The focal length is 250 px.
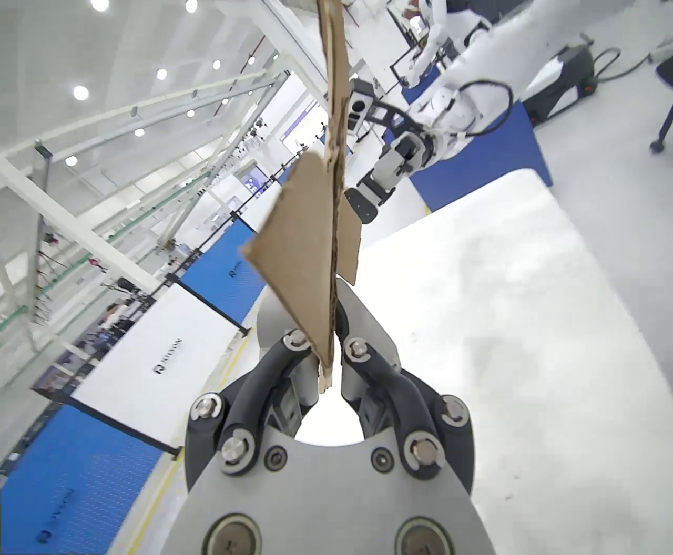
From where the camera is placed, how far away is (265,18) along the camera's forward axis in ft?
17.69

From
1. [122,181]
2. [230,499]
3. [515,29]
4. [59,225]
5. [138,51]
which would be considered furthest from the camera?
[122,181]

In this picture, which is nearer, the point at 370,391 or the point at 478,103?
the point at 370,391

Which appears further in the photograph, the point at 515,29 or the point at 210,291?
the point at 210,291

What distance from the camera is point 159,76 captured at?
4.40m

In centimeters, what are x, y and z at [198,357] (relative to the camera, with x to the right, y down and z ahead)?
(-130.6, 74.7, 251.9)

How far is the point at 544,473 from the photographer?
229 mm

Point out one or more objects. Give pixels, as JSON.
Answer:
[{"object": "carton", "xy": [315, 247]}]

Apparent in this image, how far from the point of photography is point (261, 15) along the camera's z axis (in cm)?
535.0

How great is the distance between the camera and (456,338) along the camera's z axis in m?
0.40

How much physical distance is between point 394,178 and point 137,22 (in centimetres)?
559.9

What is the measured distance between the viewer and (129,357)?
7.031 ft

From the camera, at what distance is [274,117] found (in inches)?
269.10

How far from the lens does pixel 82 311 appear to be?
505.1 cm

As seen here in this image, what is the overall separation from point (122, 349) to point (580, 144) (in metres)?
3.69

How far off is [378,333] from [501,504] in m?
0.29

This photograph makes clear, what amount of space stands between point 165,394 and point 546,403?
2710 millimetres

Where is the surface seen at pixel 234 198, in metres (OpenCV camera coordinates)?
(-2.501, -2.291, 6.713)
